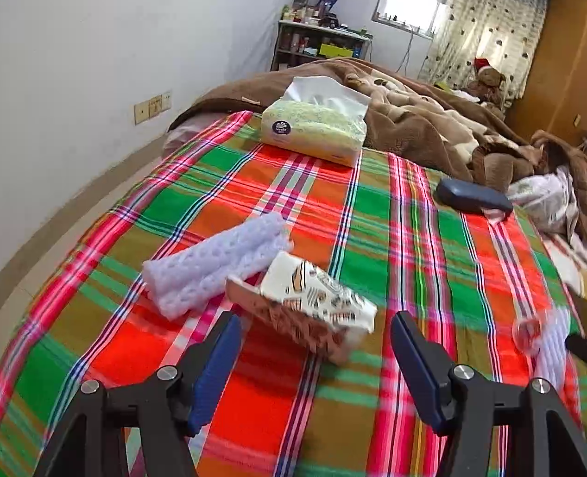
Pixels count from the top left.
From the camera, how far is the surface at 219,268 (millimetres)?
I'd say 179 mm.
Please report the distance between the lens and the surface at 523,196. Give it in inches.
Looks like 20.4 in.
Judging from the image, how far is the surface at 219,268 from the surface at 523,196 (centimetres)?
Straight line: 70.2 cm.
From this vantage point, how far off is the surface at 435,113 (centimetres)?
It's 74.9 cm away.
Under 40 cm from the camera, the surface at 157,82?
No.
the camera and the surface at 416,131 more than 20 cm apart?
Yes.
